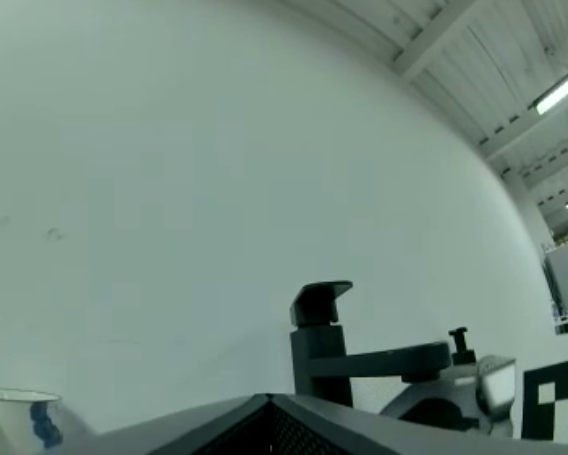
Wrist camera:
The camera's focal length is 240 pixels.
Of the two, the faucet @ (x=322, y=344) and the spot at pixel (x=385, y=279), the farther is the spot at pixel (x=385, y=279).
In camera coordinates, the spot at pixel (x=238, y=251) has a depth of 29.9 cm.
The spot at pixel (x=130, y=259) and the spot at pixel (x=222, y=172) differ in depth, and the closer of them is the spot at pixel (x=130, y=259).
Measured from the camera, the farther of the spot at pixel (x=486, y=379) and the spot at pixel (x=300, y=264) is the spot at pixel (x=300, y=264).
